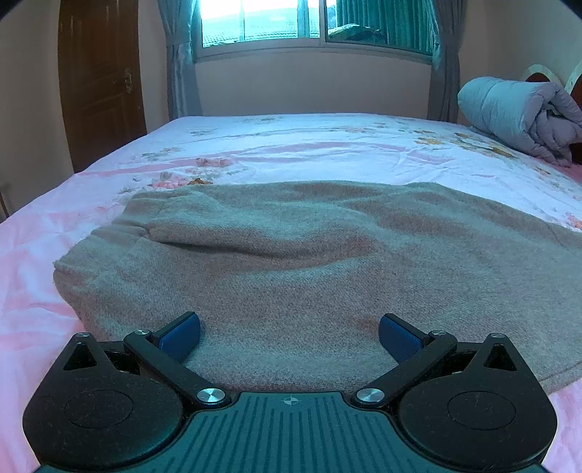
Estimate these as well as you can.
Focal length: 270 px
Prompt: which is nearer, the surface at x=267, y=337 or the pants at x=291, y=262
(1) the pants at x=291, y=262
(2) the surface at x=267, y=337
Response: 2

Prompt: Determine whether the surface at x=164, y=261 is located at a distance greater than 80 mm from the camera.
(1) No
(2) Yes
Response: 2

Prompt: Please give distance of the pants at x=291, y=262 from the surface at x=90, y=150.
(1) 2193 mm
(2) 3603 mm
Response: 1

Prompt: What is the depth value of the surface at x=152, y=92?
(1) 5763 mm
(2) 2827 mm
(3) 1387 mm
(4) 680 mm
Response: 3

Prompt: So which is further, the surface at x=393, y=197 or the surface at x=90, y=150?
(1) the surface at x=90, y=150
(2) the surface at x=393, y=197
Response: 1

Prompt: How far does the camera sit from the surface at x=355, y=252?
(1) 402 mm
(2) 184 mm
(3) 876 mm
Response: 2

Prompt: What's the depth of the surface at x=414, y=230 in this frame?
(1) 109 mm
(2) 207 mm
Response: 2

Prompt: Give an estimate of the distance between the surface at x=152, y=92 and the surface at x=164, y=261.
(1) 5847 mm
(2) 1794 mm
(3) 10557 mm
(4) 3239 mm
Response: 2

